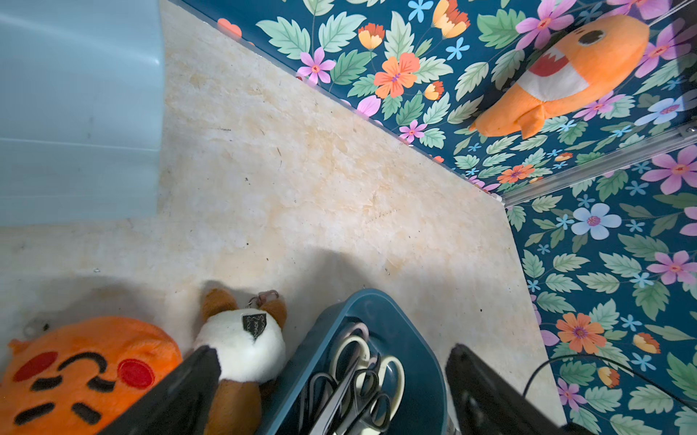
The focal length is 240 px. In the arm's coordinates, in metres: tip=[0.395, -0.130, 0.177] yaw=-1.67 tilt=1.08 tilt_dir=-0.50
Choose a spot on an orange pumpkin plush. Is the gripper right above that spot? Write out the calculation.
Orange pumpkin plush: at (78, 375)
Spot straight below the gripper: (242, 355)
Offset right in the picture ≈ -0.086 m
Offset up in the picture ≈ -0.008 m
Picture right, in the arm's axes = (cos(yaw), sin(yaw)) = (cos(-1.67), sin(-1.67)) = (-0.099, -0.995)
Picture up, in the arm's axes = (-sin(yaw), cos(yaw)) = (0.995, -0.099)
Move = offset right * picture right + offset up * picture up = -0.086 * (-0.099, -0.995) + (-0.008) * (0.995, -0.099) = (0.001, 0.086) m
Target = tip + move = (0.395, -0.130) + (0.001, 0.086) = (0.396, -0.044) m
Distance to move = sqrt(0.001^2 + 0.086^2) = 0.086 m
Lined up (within 0.02 m)? 0.086 >= 0.02, so no
